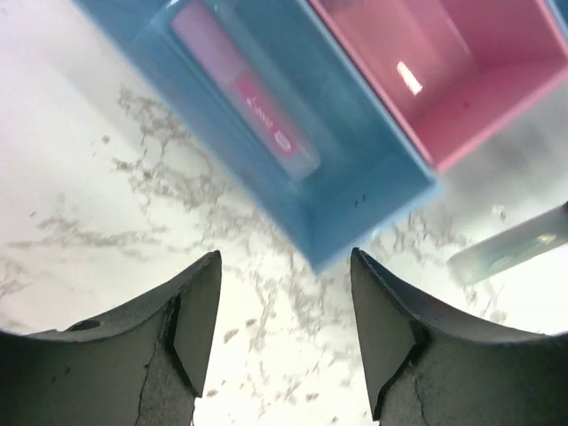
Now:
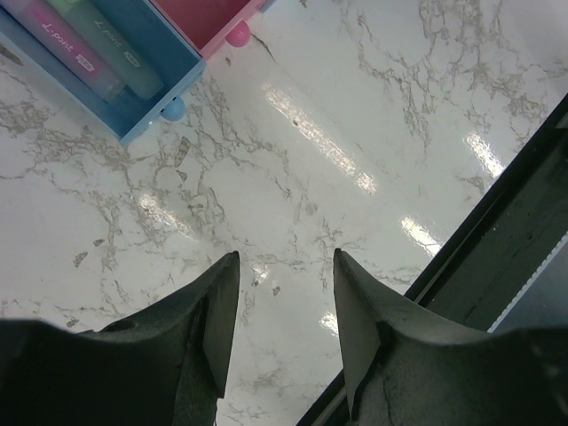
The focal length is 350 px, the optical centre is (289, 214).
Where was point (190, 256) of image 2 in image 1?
[342, 348]
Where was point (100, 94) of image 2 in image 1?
[283, 176]
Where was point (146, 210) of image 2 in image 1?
[306, 297]
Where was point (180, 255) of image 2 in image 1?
[332, 346]
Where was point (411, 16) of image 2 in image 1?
out of view
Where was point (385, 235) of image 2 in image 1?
out of view
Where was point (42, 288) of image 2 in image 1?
hidden
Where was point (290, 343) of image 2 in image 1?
out of view
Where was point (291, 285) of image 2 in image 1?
hidden
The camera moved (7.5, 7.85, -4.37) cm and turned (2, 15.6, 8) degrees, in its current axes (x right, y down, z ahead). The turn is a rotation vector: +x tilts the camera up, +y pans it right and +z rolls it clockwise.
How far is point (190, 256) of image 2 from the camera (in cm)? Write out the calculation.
In image 1: (342, 348)
Lens distortion: small
With the camera's turn undone = (342, 348) rotated by (-2, -15.6, -8) degrees = (266, 359)
Shift in y = 359 − 256 = 103 px
Pixels from centre = 359 − 214 = 145 px
Depth = (focal length × move down − pixels from centre × move ahead) / shift = (350 × 7.85 − 145 × (-4.37)) / 103 = (2747.5 − (-633.65)) / 103 = 3381.15 / 103 = 32.8 cm
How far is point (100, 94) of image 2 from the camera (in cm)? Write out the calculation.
In image 1: (283, 176)
Lens distortion: small
With the camera's turn undone = (283, 176) rotated by (-2, -15.6, -8) degrees = (181, 195)
Shift in y = 195 − 94 = 101 px
Pixels from centre = 195 − 214 = -19 px
Depth = (focal length × move down − pixels from centre × move ahead) / shift = (350 × 7.85 − (-19) × (-4.37)) / 101 = (2747.5 − 83.03) / 101 = 2664.47 / 101 = 26.4 cm
